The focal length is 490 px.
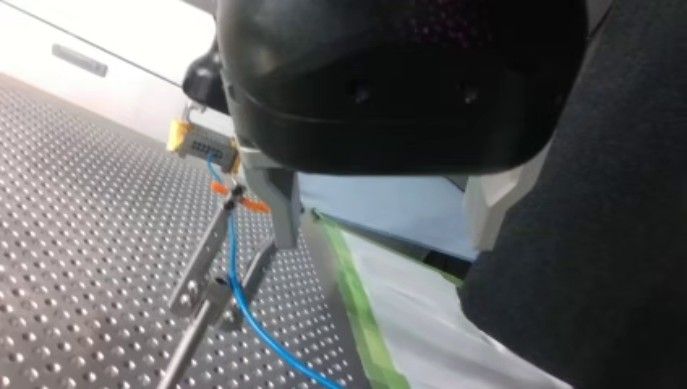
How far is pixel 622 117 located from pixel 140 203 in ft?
2.367

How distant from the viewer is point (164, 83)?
1219 millimetres

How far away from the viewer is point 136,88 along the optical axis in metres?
1.205

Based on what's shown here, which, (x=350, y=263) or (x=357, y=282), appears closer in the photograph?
(x=357, y=282)

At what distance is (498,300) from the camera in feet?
2.787

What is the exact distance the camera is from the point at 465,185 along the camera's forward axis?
141.1cm

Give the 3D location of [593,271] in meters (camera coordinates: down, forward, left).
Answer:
(0.095, 0.758, -0.375)

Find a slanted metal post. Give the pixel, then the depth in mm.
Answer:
(198, 274), 209 mm

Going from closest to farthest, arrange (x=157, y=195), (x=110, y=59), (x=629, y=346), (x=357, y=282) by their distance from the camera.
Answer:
(x=157, y=195), (x=357, y=282), (x=629, y=346), (x=110, y=59)

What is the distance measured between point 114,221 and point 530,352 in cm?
64.8

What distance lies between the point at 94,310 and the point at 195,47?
39.52 inches

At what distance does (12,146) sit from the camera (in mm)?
516

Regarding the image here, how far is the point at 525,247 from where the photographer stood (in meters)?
0.842

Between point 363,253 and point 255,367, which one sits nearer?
point 255,367

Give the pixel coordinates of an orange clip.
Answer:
(256, 205)

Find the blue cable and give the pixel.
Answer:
(234,274)

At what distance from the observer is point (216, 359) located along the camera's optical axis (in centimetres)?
36.7

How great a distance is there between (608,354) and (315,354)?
1.669 ft

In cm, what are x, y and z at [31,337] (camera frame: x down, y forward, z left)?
(7.8, 30.0, 19.3)

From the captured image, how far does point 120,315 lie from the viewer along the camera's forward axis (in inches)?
14.12
